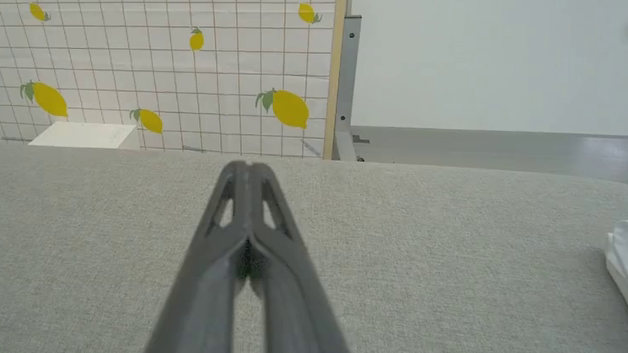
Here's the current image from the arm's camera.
> The surface at (323, 173) is how far from the camera, in centimetres? Reply in plain English.
It's roughly 42.7 cm from the lens.
> The surface at (326, 162) is how far from the camera, in centimetres? Reply in plain English.
It's roughly 44.9 cm from the lens.
> The surface at (539, 289) is how far from the camera, in centimetres? Reply in plain English.
It's roughly 31.2 cm from the lens.
> The surface at (27, 224) is how far from the camera, in centimetres? Reply in plain English.
It's roughly 31.1 cm from the lens.
> The surface at (546, 176) is how far from the camera, in centimetres? Reply in plain English.
It's roughly 46.2 cm from the lens.
> The surface at (172, 134) is how far from the camera, in centimetres? Reply in plain English.
It's roughly 97.4 cm from the lens.
> How far does the surface at (13, 179) lie from the point of view of this shot, in centimetres? Reply in plain English.
Approximately 36.9 cm.
